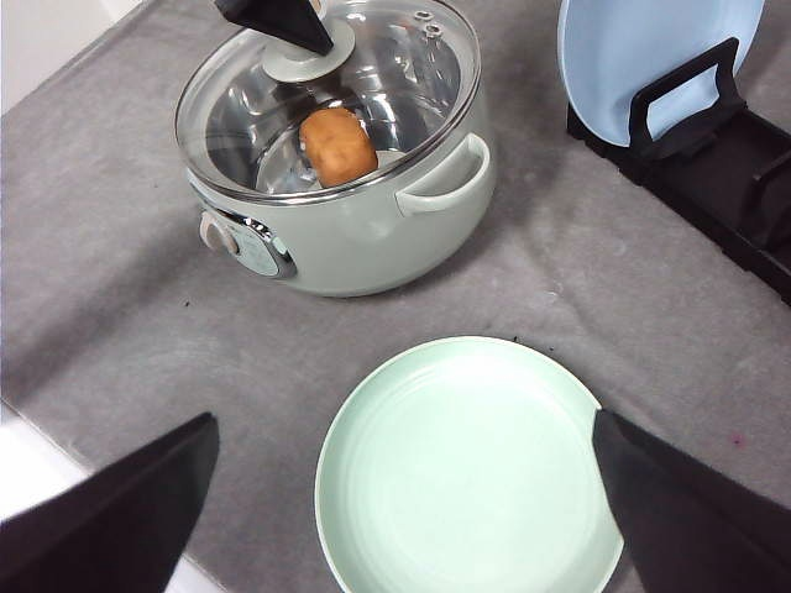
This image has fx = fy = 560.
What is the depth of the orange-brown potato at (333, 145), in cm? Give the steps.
Physical size ≈ 5.0 cm
Opposite edges: (309, 158), (364, 131)
Apparent size = √((364 - 309)² + (158 - 131)²) = 61 px
Distance = focal length · physical size / apparent size = 560 · 5.0 / 61 = 45.9 cm
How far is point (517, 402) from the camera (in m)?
0.39
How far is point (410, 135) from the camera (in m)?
0.51
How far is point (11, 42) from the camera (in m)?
0.74
